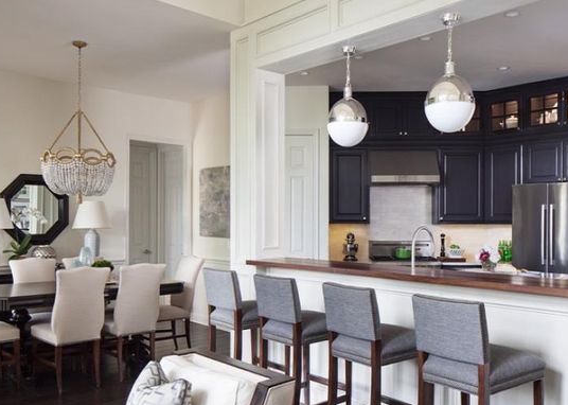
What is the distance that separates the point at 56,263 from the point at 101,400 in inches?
84.8

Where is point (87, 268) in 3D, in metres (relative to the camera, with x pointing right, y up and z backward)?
(-1.54, -0.52, -4.44)

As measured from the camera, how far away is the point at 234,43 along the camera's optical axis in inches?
182

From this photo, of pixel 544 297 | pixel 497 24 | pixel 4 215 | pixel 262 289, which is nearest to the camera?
pixel 544 297

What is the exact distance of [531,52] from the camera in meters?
4.98

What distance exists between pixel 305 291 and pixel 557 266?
9.78ft

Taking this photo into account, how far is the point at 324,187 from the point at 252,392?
434 centimetres

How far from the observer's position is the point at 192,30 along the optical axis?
462cm

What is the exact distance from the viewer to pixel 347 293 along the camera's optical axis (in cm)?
288

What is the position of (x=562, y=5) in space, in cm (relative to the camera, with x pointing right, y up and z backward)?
(198, 140, -388)

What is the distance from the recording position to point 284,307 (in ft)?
10.9

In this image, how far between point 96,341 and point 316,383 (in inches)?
74.1

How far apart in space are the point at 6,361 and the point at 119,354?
2.99ft

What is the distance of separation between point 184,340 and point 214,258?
129 cm

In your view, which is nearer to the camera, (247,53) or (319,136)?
(247,53)

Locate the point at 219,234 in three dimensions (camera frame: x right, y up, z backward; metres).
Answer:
(-0.80, -0.41, -7.04)

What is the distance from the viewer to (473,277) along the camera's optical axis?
116 inches

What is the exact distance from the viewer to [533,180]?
6.01 m

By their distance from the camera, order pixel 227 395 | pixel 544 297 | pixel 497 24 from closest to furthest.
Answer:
pixel 227 395
pixel 544 297
pixel 497 24

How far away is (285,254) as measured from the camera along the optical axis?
4.60 m

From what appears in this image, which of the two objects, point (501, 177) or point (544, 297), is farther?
point (501, 177)

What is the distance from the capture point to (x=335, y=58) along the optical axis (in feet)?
13.3

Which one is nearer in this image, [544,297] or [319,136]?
[544,297]
